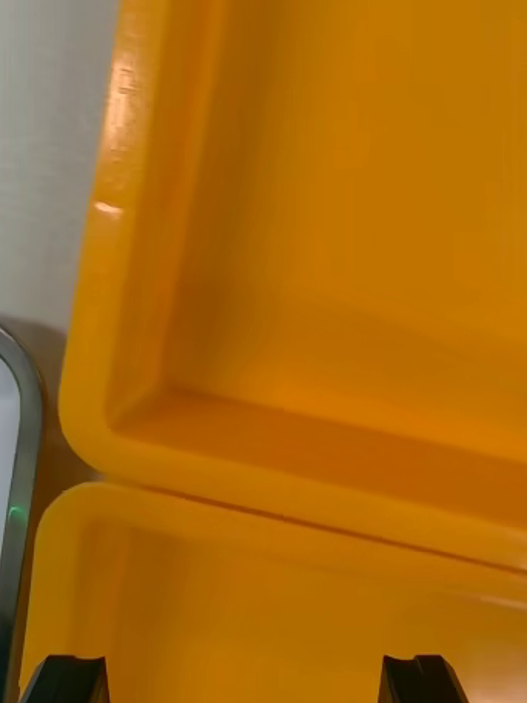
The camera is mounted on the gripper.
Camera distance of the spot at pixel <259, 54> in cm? 25.0 centimeters.
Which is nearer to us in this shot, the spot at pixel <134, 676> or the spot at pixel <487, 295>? The spot at pixel <487, 295>.
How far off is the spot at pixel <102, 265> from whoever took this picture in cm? 20.3 centimeters.
